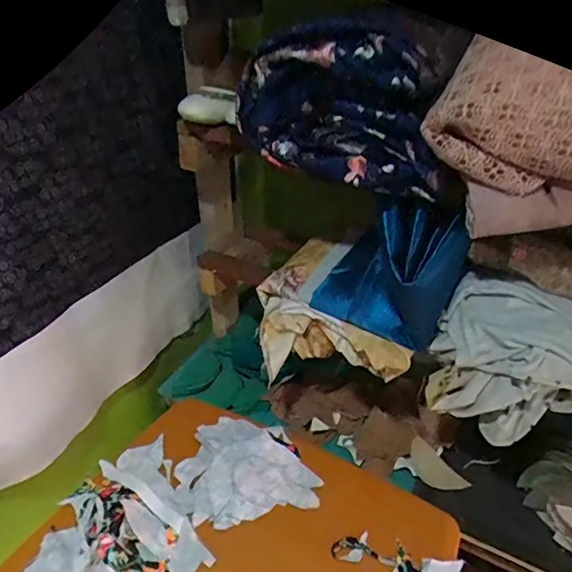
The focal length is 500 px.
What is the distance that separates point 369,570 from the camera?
604mm

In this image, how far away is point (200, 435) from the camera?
0.777 meters

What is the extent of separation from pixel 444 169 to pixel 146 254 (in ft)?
1.898

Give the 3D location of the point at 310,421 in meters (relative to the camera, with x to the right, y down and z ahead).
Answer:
(0.044, 0.243, 0.889)

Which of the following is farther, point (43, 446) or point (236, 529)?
point (43, 446)

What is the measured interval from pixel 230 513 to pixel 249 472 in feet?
0.204

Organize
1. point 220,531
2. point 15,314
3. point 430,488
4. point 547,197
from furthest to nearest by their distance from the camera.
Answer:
point 430,488, point 15,314, point 220,531, point 547,197

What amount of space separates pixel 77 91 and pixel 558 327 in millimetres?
727

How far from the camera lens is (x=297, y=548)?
2.062 feet

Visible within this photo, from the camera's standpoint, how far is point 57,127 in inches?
27.44

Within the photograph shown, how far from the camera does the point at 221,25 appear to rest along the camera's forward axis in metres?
0.762

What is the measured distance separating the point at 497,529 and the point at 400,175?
1.823 ft

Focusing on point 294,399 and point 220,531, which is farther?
point 294,399

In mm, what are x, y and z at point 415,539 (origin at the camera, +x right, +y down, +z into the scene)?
(163, 321, 630)

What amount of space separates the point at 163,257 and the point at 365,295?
0.449 meters

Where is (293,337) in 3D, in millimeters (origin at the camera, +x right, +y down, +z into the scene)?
(11, 79, 765)

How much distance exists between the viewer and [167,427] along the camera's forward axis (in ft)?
2.595

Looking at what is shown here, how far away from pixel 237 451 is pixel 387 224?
39.2 cm

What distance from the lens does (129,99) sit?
793 millimetres

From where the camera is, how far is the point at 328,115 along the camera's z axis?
64.6 centimetres

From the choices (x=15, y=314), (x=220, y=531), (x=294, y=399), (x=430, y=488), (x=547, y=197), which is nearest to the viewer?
(x=547, y=197)

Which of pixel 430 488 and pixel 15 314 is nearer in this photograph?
pixel 15 314

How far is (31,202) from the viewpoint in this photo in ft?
2.270
